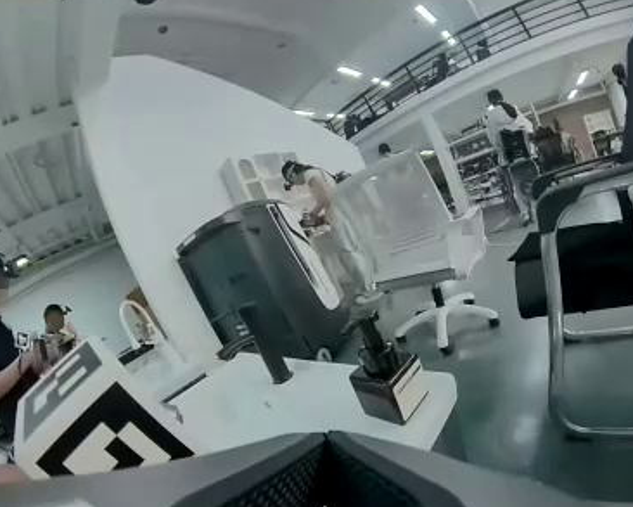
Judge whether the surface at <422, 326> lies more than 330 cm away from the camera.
No
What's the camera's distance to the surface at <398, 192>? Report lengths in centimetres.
96.5 cm or so.
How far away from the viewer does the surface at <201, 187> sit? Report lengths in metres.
Estimated at 2.523 m.
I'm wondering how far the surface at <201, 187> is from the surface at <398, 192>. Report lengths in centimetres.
Just about 216.9 cm.
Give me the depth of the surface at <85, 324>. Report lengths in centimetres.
The camera is 316.9 cm from the surface at <85, 324>.
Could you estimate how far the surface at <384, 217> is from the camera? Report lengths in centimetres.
It's roughly 106.6 cm from the lens.
